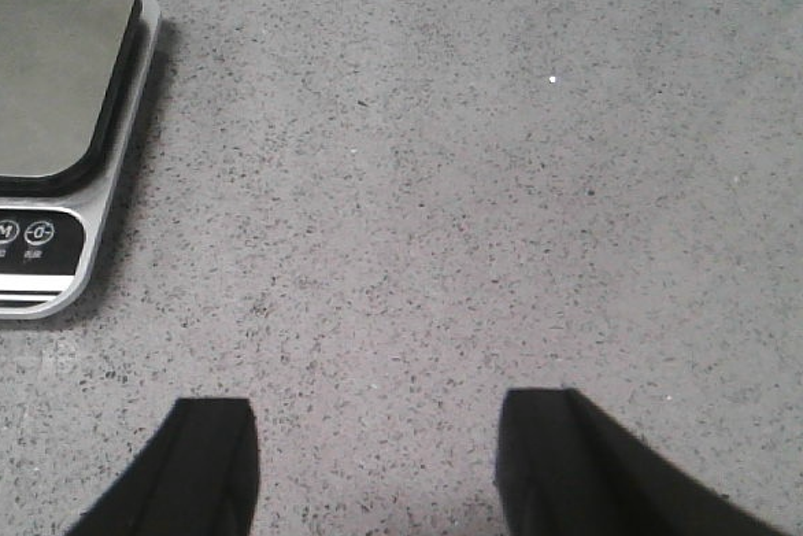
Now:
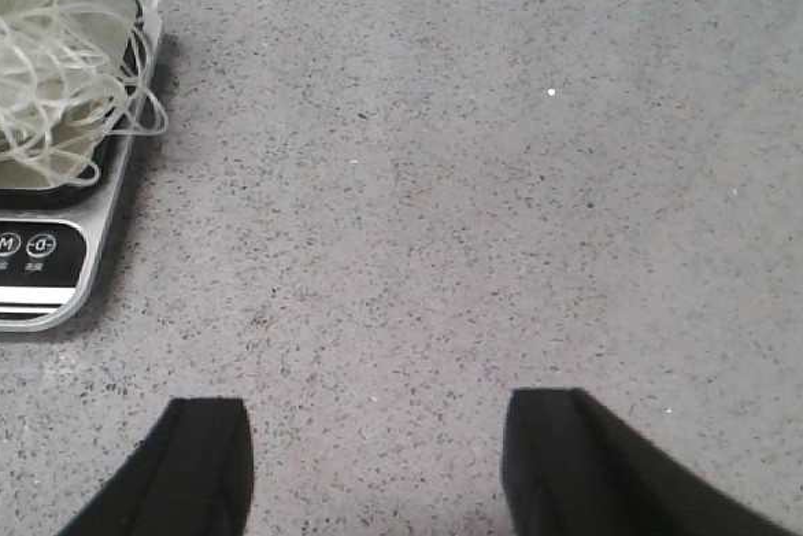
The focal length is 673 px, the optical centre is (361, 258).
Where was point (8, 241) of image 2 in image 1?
[7, 229]
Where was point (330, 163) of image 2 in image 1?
[330, 151]
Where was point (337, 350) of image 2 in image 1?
[337, 337]
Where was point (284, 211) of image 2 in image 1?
[283, 199]
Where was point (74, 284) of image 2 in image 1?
[73, 272]
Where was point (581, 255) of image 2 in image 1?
[582, 243]
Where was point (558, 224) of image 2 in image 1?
[559, 211]
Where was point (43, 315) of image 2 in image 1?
[41, 303]
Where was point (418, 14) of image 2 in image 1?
[418, 1]
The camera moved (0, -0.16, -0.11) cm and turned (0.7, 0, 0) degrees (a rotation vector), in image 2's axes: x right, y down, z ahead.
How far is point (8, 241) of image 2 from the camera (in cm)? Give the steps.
Match in image 1: (7, 229)
Lens distortion: small
Without the rotation = (7, 229) rotated by (-0.7, 0, 0) degrees = (7, 237)
Shift in y = 237 − 241 = -4 px, too small to triangulate
Depth ≈ 28.5 cm
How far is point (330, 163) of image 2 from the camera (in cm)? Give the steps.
Match in image 1: (330, 151)
Lens distortion: small
Without the rotation = (330, 151) rotated by (-0.7, 0, 0) degrees = (330, 159)
Shift in y = 159 − 163 = -4 px, too small to triangulate
Depth ≈ 34.5 cm
